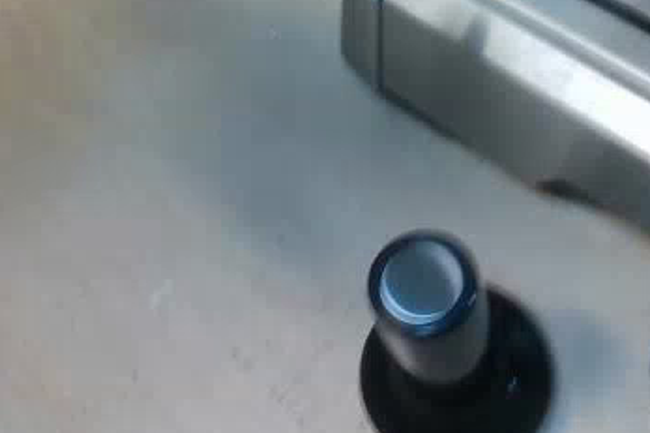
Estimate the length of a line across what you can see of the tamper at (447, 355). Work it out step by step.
Actual size ~ 4.8 cm
Endpoints: (375, 424), (508, 298)
Apparent size = sqrt((508 - 375)**2 + (424 - 298)**2) = 183 px
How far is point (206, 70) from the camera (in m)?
0.380
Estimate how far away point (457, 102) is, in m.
0.318
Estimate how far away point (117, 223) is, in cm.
35.7
